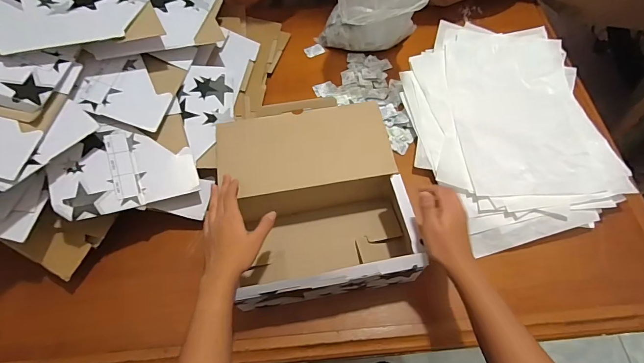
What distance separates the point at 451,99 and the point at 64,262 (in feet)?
2.405

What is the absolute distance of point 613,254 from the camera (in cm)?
56.4

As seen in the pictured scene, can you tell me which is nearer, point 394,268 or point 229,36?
point 394,268

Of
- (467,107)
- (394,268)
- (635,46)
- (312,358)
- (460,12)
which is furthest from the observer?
(635,46)

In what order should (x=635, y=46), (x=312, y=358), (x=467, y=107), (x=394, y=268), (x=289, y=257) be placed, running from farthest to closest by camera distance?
(x=635, y=46), (x=467, y=107), (x=289, y=257), (x=312, y=358), (x=394, y=268)

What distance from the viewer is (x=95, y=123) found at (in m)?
0.545

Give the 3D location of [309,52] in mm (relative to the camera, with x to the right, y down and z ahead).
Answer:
(-27, -291, 813)

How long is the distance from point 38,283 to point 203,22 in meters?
0.533

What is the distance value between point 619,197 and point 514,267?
209 mm

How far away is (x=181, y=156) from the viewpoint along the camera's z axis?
23.46 inches

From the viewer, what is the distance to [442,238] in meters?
0.457

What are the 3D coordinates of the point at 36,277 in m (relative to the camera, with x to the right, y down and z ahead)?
(-0.479, 0.161, 0.604)

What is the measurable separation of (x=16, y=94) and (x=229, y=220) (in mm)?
338

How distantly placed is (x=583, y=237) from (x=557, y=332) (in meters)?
0.159

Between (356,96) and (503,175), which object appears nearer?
(503,175)

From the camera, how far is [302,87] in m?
0.766

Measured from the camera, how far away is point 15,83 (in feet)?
1.648

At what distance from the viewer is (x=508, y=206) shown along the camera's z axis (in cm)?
59.1

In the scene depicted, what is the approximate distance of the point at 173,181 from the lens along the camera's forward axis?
582 mm

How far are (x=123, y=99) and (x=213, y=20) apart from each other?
0.743ft

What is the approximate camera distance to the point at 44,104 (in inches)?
19.97

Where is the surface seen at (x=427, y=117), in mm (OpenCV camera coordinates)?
(201, -121, 689)
